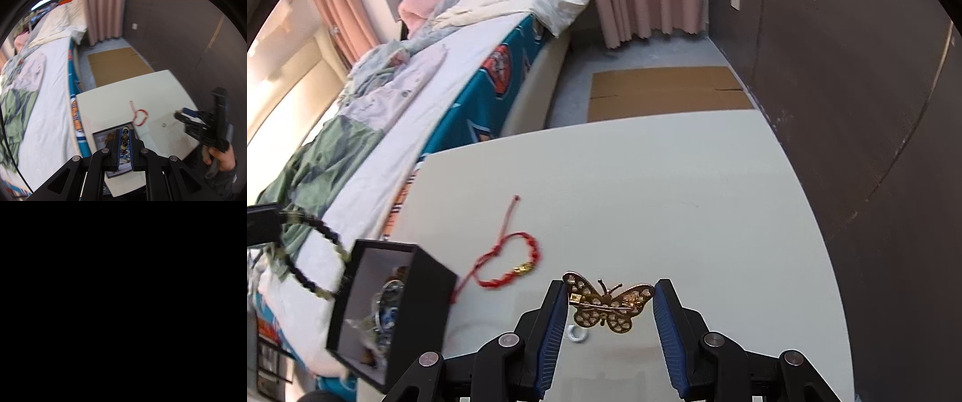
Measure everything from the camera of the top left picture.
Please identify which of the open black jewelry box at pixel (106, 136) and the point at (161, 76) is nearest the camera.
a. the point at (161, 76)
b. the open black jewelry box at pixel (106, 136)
b
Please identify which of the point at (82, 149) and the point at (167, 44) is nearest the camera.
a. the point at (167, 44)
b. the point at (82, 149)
b
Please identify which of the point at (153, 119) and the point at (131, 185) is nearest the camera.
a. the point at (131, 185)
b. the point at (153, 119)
a
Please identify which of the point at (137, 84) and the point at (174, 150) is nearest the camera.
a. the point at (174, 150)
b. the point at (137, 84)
a
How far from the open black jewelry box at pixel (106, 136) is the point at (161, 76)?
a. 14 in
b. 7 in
a
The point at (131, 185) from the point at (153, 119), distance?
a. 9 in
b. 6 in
a
